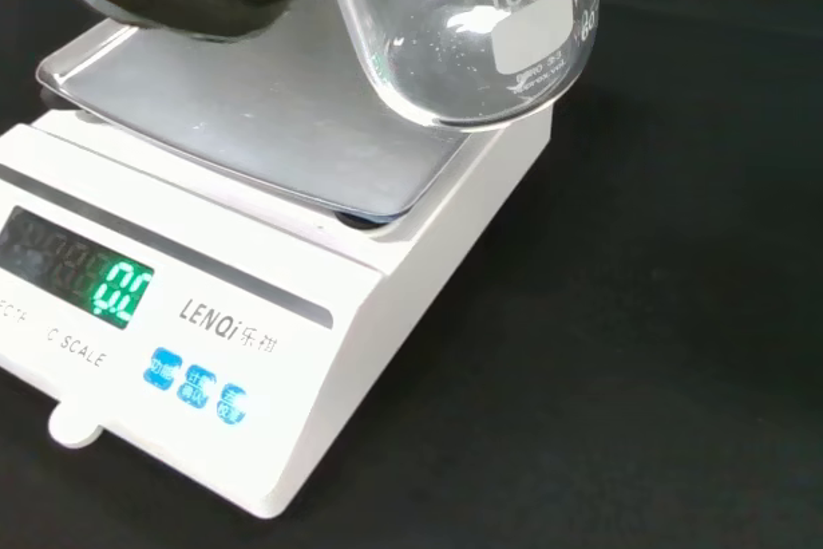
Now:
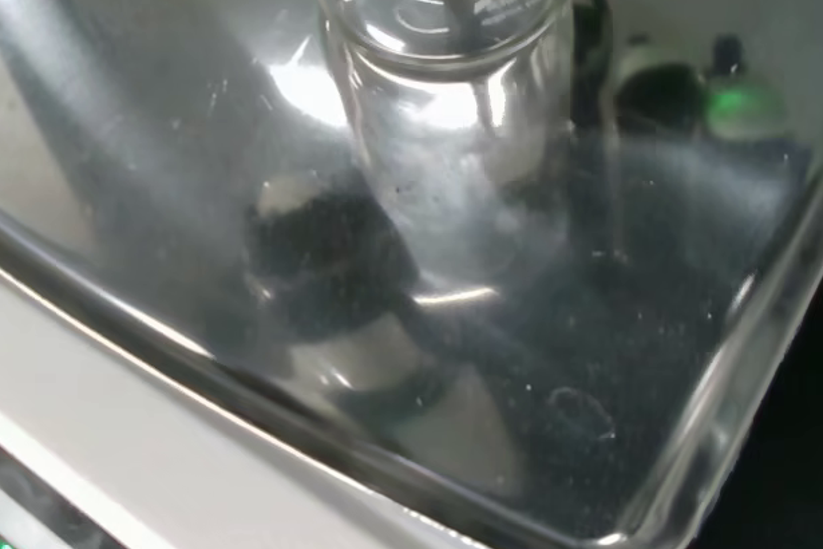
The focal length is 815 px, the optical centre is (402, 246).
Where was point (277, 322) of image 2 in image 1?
[270, 164]
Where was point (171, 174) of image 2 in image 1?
[221, 119]
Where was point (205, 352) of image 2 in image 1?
[242, 172]
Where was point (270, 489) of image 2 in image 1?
[266, 232]
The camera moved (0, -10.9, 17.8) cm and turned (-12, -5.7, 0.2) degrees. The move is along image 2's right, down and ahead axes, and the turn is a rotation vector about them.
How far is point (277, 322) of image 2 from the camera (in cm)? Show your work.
Match in image 1: (270, 164)
Lens distortion: small
Without the rotation = (270, 164) rotated by (12, 5.7, -0.2) degrees = (348, -13)
Parallax in y = -13 - 322 = -335 px
Pixels from centre = -13 - 246 = -259 px
Depth = (focal length * move down - pixels from centre * move ahead) / parallax = (815 * (-10.9) - (-259) * 17.8) / (-335) = (-8883.5 - (-4610.2)) / (-335) = -4273.3 / (-335) = 12.8 cm
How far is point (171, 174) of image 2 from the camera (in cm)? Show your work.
Match in image 1: (221, 119)
Lens distortion: small
Without the rotation = (221, 119) rotated by (12, 5.7, -0.2) degrees = (296, -60)
Parallax in y = -60 - 174 = -234 px
Pixels from centre = -60 - 246 = -306 px
Depth = (focal length * move down - pixels from centre * move ahead) / parallax = (815 * (-10.9) - (-306) * 17.8) / (-234) = (-8883.5 - (-5446.8)) / (-234) = -3436.7 / (-234) = 14.7 cm
